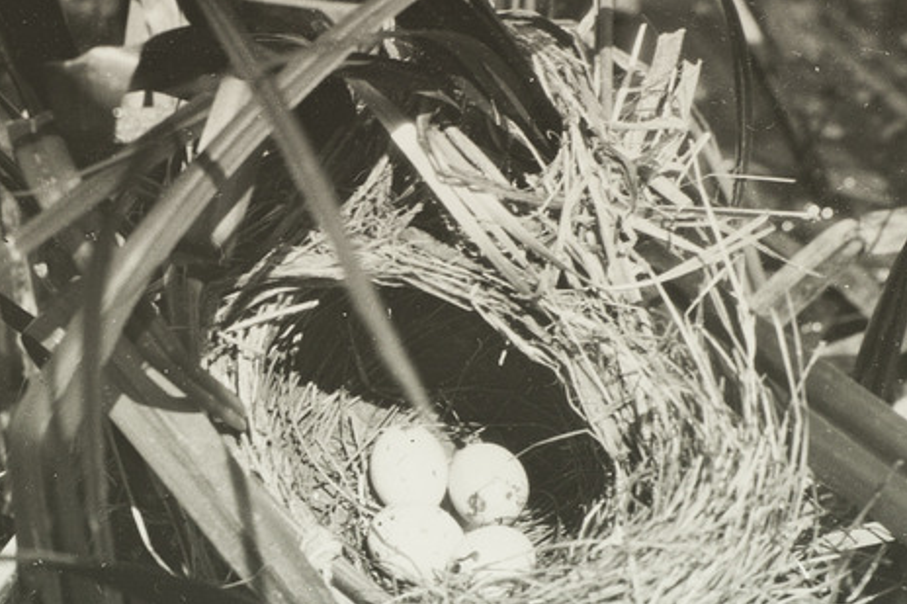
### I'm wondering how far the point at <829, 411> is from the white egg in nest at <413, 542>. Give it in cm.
10.4

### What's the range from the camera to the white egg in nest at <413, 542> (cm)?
39.5

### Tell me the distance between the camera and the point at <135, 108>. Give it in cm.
38.9

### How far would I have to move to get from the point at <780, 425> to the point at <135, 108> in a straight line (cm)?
16.6

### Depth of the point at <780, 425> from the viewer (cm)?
35.7

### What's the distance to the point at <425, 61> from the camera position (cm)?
37.5

